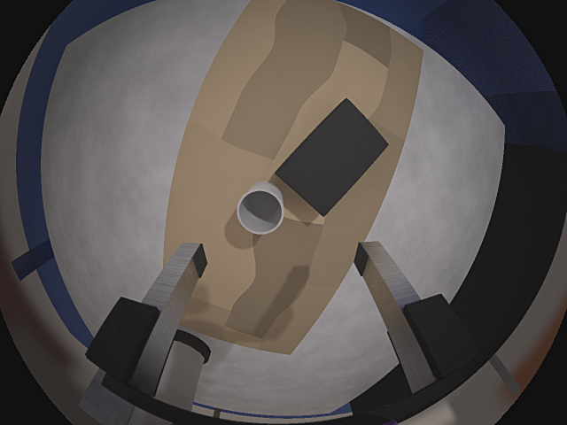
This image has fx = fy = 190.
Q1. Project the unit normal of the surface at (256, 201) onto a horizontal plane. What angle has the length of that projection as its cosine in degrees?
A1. 90°

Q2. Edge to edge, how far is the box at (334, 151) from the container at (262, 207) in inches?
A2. 0.3 inches

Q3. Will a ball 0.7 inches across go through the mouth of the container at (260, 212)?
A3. Yes

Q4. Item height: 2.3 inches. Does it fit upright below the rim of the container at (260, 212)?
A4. No

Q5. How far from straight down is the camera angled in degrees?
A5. 16°

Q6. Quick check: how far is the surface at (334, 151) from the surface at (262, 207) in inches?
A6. 3.2 inches

